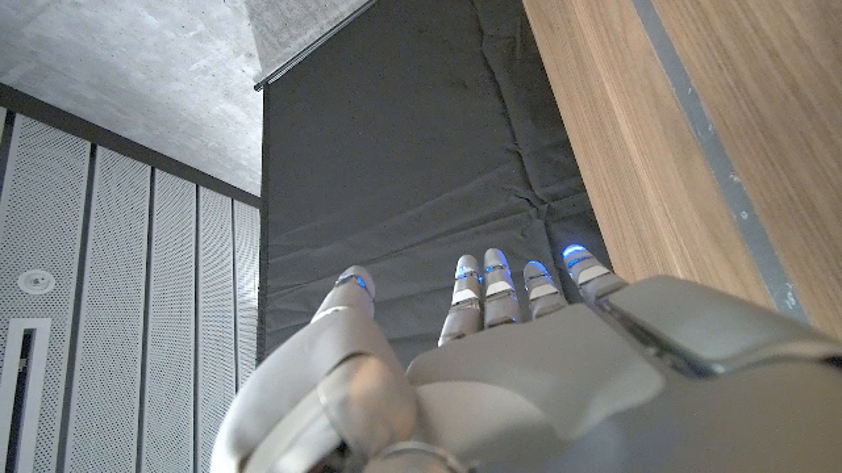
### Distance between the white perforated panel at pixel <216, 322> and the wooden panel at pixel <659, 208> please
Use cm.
194.4 centimeters

